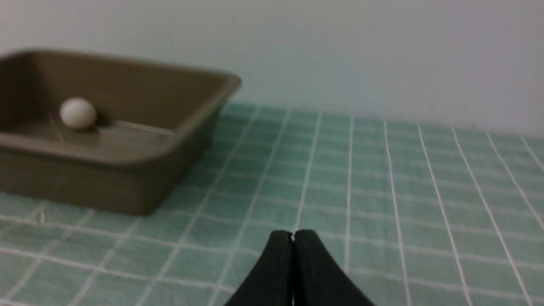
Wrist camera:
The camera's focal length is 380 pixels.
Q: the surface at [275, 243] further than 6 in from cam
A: no
